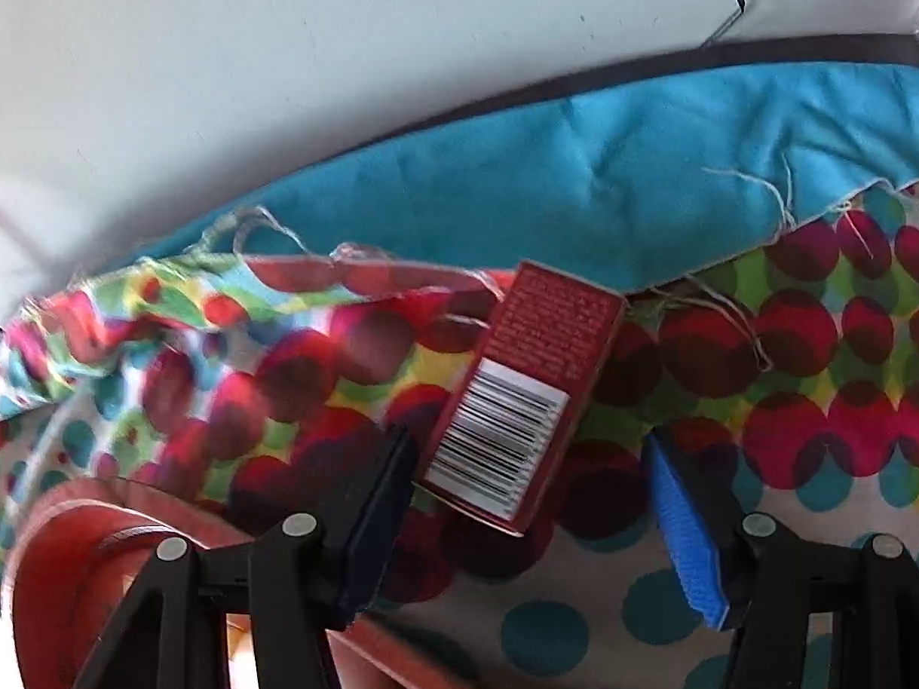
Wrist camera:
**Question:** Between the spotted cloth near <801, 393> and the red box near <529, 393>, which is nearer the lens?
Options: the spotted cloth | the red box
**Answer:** the red box

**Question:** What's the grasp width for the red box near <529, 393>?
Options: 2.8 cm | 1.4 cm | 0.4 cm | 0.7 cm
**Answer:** 2.8 cm

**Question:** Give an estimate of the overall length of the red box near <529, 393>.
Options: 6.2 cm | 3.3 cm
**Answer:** 6.2 cm

